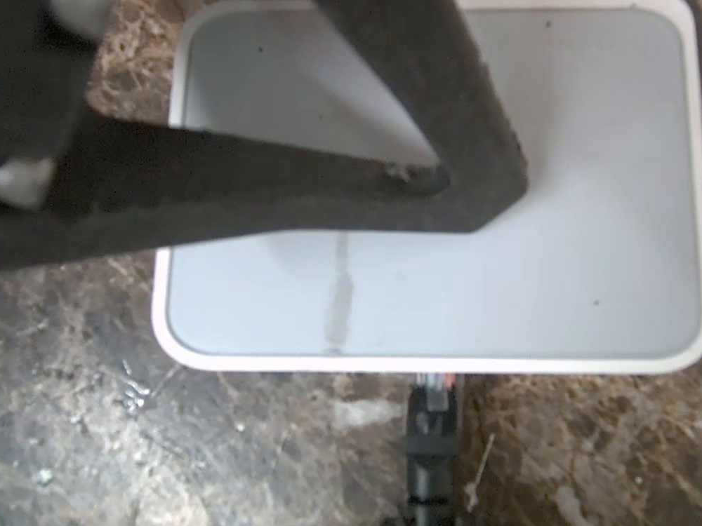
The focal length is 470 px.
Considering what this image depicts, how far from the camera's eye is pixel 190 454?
112 millimetres

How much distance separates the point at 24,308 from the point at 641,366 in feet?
0.446

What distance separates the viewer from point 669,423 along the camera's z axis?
9.3 centimetres

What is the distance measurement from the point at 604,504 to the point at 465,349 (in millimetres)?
49

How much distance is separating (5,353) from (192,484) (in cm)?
5.4

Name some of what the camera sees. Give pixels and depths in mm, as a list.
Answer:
- switch (596,261): 81 mm

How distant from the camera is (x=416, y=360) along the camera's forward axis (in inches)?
3.33

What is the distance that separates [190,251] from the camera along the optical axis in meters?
0.096

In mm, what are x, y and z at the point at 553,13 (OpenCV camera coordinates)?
(41, -47, 90)

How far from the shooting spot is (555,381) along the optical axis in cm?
9.9

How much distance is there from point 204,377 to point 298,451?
2.7cm

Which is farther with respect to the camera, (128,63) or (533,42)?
(128,63)

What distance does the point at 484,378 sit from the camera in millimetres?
102

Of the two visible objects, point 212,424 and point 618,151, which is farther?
point 212,424

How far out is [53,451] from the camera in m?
0.119

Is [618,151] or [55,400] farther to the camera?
[55,400]

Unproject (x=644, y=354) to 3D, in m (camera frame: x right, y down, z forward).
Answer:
(0.052, 0.015, 0.076)

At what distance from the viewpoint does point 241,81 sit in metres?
0.099
